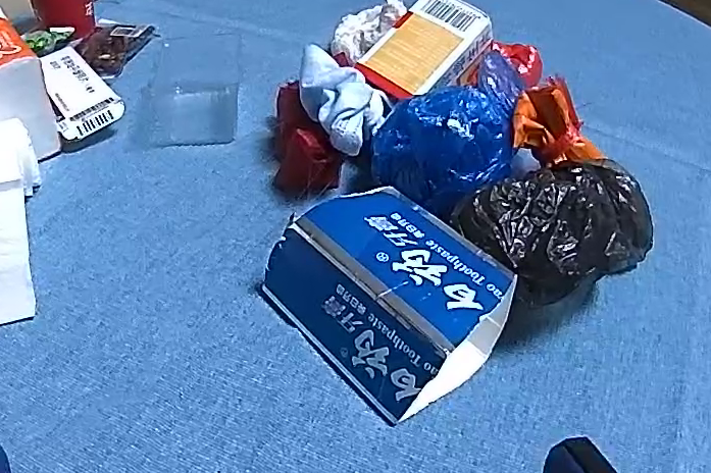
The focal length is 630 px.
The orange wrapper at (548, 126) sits 306 mm from the camera.
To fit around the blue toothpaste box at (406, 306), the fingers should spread 97 mm.
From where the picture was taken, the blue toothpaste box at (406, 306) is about 229 mm away.
